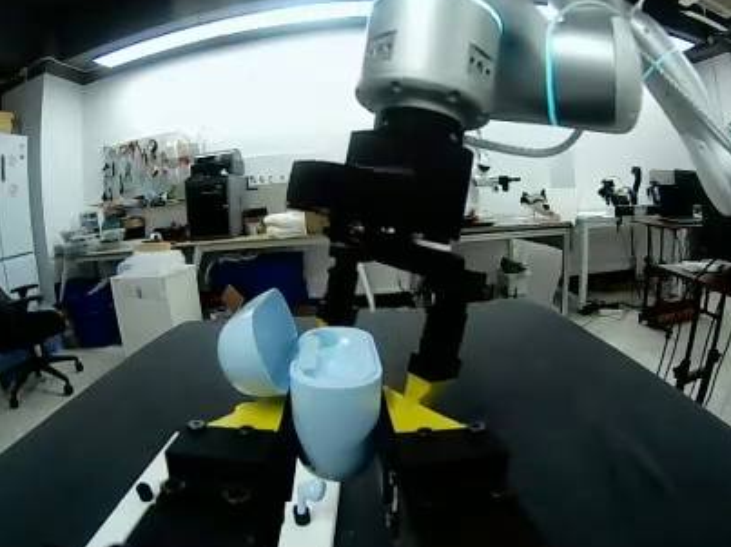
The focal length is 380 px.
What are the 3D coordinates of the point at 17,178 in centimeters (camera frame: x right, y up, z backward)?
(-301.3, 77.1, -221.2)

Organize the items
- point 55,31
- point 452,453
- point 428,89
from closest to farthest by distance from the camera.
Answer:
1. point 452,453
2. point 428,89
3. point 55,31

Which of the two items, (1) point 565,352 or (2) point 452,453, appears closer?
(2) point 452,453

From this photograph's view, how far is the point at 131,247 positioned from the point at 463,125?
2985 millimetres

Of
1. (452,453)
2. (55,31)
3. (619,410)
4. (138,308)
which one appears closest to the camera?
(452,453)

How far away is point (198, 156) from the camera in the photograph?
2.683 metres

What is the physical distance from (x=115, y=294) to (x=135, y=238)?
1.216 metres

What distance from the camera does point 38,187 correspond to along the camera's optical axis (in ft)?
7.951

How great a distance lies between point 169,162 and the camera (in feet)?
9.787

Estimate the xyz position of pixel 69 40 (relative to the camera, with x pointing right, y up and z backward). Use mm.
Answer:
(-2796, 2182, -2302)

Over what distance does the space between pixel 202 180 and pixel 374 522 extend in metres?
2.755

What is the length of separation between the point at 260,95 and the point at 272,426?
3359 millimetres

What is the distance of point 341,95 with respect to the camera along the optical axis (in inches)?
115.48

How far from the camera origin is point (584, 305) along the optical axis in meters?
2.679

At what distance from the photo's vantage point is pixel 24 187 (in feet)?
7.588

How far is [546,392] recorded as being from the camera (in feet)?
1.187

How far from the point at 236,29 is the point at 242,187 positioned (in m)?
1.333

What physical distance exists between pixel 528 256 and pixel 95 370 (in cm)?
324.5

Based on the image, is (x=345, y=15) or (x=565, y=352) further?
(x=345, y=15)

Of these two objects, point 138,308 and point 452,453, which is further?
point 138,308

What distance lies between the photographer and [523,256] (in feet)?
9.340

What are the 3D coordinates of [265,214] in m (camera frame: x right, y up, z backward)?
(-0.773, 0.454, -2.879)

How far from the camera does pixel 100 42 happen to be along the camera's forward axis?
2.346m
